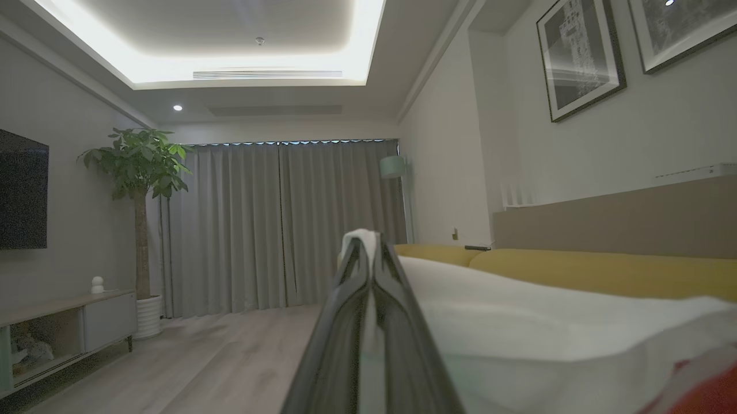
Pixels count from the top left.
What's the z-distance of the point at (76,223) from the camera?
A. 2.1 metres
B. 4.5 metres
A
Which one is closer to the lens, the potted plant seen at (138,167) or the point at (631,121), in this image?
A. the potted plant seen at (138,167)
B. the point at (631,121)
B
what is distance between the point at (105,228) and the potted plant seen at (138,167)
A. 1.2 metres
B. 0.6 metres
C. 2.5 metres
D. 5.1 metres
B
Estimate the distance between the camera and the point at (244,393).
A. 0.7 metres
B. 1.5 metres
B
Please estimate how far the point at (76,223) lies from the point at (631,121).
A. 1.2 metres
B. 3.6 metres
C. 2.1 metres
B
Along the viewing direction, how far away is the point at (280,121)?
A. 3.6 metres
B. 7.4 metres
A
